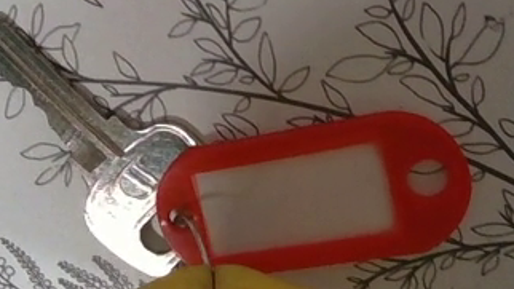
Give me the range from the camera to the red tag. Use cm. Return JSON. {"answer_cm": 9.7}
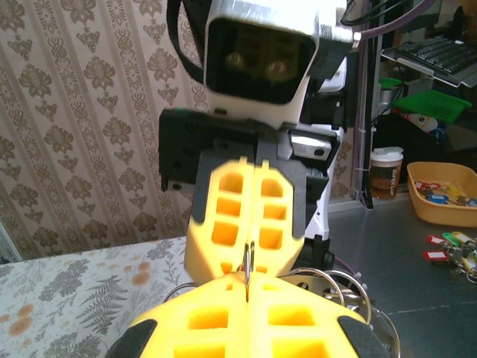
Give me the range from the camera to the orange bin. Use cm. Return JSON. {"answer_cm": 86.2}
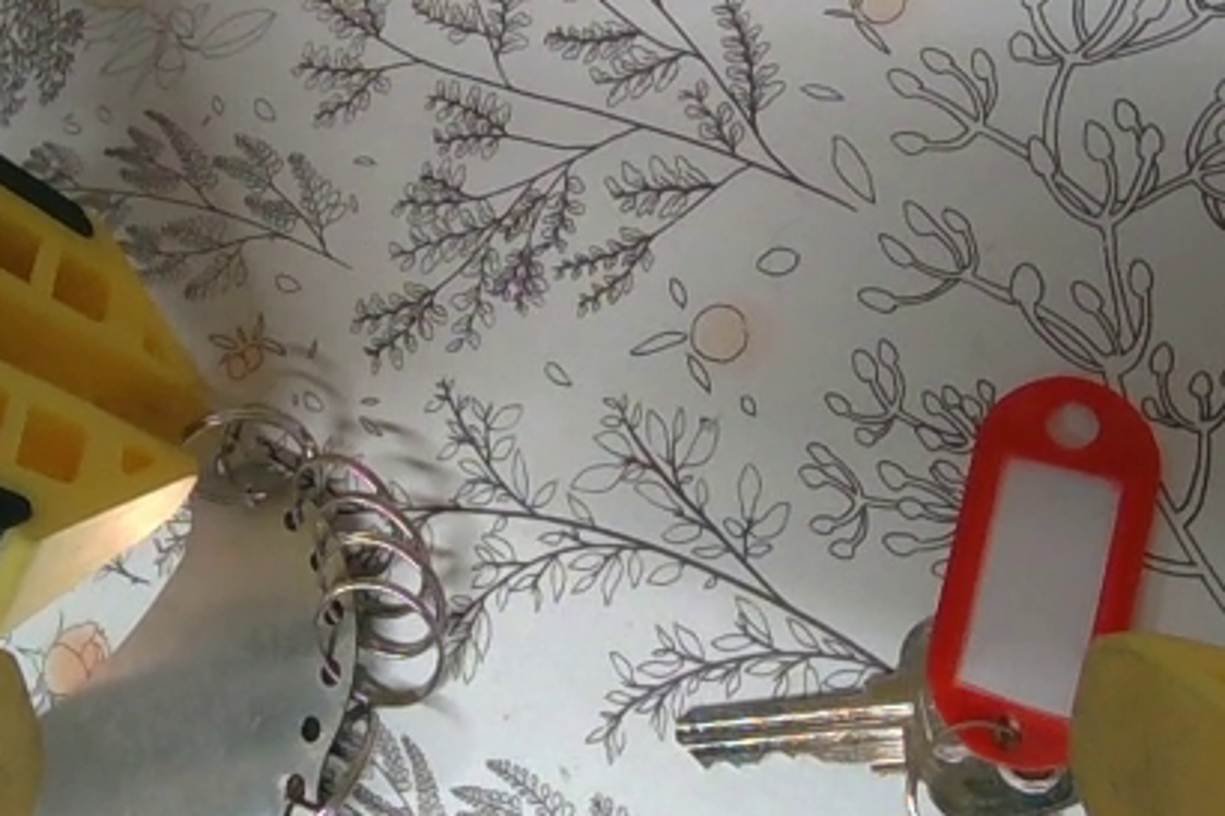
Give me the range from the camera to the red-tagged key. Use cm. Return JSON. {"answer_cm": 14.8}
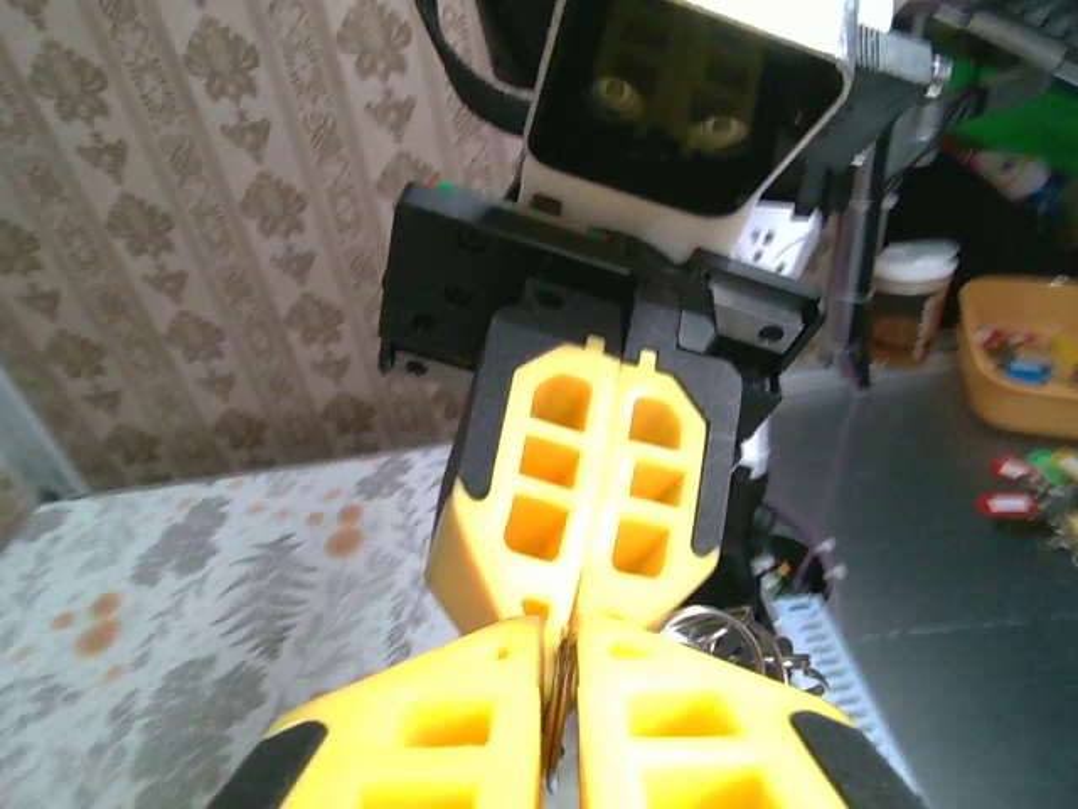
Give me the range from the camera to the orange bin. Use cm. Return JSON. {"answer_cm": 81.9}
